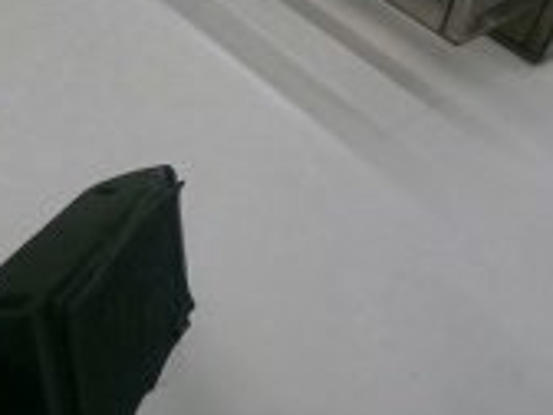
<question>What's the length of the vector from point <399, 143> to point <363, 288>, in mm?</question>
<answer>Close to 60 mm.</answer>
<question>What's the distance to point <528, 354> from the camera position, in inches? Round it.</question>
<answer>The camera is 6 in from point <528, 354>.</answer>
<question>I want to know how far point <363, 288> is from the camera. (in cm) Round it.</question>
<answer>17 cm.</answer>
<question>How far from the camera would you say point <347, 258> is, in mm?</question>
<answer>Estimated at 175 mm.</answer>
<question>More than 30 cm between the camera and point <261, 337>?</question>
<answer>No</answer>
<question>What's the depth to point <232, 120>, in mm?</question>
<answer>Its depth is about 205 mm.</answer>
